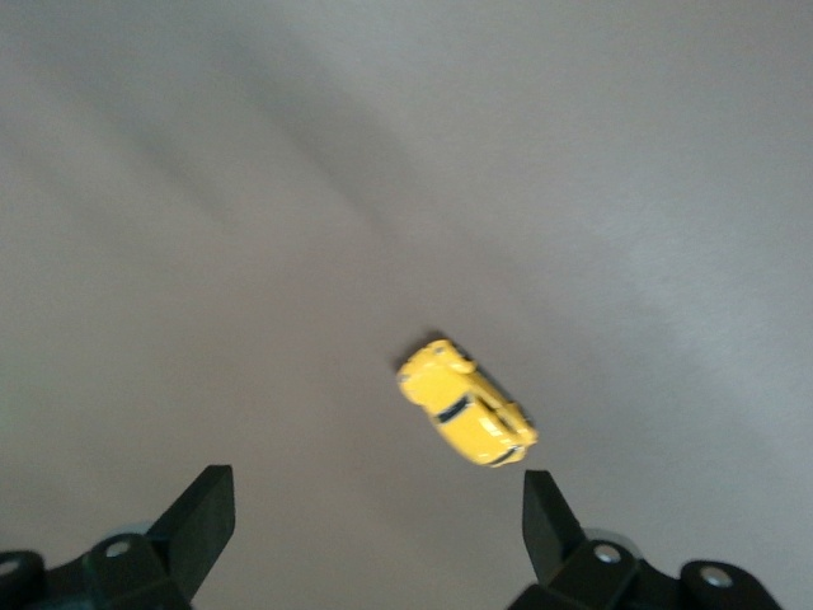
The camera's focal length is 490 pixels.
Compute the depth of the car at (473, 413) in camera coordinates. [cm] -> Approximately 31.6 cm.
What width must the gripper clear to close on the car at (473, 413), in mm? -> Approximately 49 mm.
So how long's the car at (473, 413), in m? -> Approximately 0.101 m.
